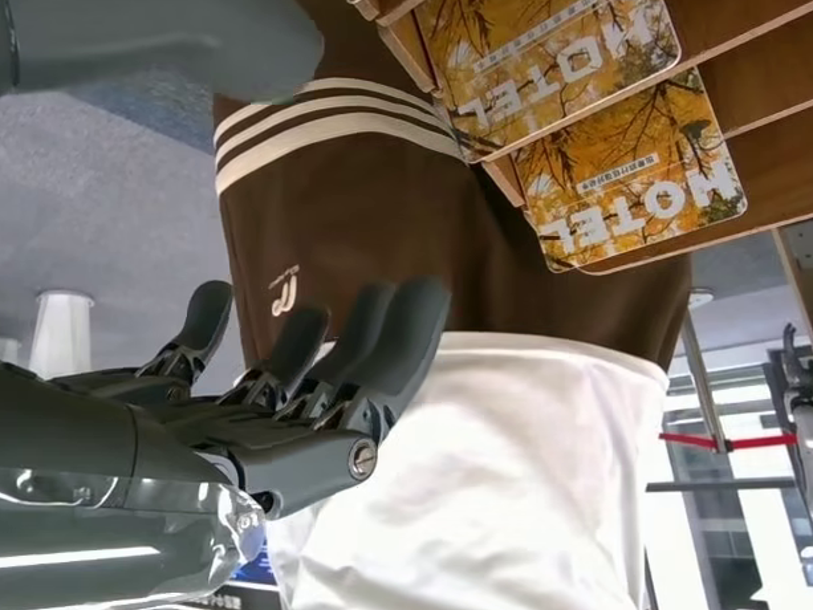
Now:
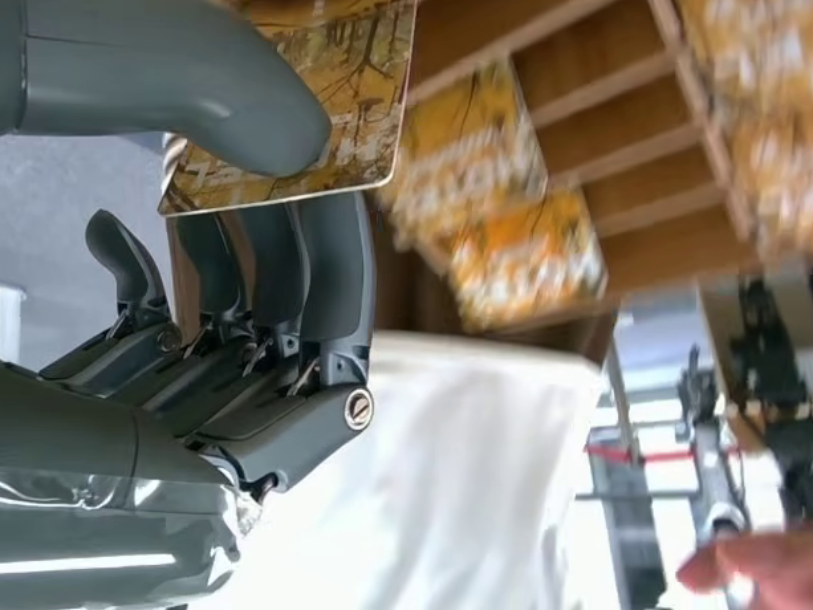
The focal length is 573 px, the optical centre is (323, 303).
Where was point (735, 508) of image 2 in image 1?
out of view
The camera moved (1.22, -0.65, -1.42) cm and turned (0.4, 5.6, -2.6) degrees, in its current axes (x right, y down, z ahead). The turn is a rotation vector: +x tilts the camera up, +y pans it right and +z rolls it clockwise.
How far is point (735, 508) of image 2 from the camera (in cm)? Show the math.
In image 1: out of view, so can't triangulate
Depth ≈ 167.4 cm
